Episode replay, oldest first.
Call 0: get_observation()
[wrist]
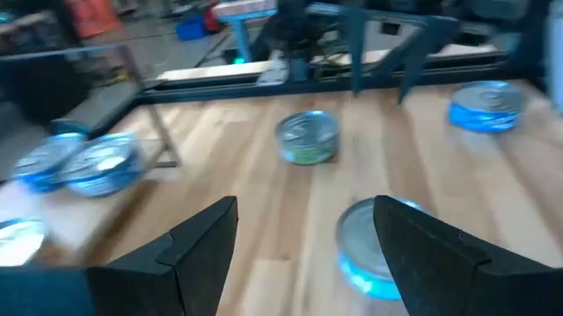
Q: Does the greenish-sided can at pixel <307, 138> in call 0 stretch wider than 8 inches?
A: No.
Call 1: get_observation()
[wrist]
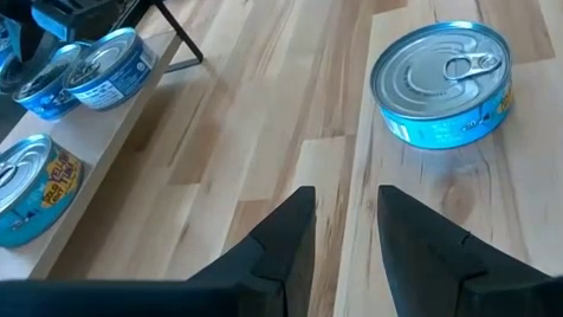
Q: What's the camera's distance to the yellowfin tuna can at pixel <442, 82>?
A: 9.0 inches.
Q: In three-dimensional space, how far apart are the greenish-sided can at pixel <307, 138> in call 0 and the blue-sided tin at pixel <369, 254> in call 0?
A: 7.1 inches.
